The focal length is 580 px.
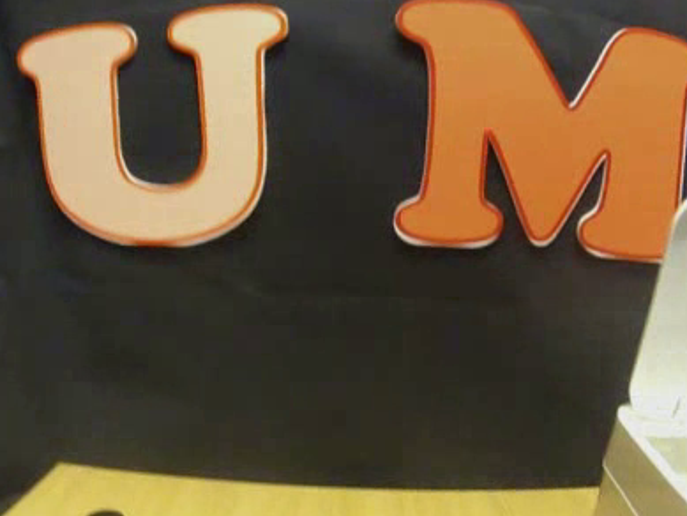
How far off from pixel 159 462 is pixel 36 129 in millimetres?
490

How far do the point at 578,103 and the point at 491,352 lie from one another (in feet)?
1.06

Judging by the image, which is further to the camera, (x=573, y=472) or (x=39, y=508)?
(x=573, y=472)

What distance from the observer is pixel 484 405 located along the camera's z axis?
624 mm

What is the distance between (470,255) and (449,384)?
0.544 ft

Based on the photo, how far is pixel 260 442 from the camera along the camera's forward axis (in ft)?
2.06

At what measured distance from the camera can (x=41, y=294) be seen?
0.60 m

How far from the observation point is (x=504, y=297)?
0.60 m

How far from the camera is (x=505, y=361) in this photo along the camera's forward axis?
0.61 meters

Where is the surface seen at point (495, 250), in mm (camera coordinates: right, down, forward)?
(162, -13, 587)

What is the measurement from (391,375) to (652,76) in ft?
1.62

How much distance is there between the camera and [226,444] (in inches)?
24.70

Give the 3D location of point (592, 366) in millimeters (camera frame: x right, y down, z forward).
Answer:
(300, 130, 615)

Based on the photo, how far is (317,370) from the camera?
0.61m

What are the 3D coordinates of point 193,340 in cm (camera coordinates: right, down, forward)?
(-16.7, 10.3, 61.0)

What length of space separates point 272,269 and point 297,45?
27.0 centimetres

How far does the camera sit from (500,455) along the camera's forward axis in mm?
633

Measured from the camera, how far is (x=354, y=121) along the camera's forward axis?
0.56m

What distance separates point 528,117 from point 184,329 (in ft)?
1.50
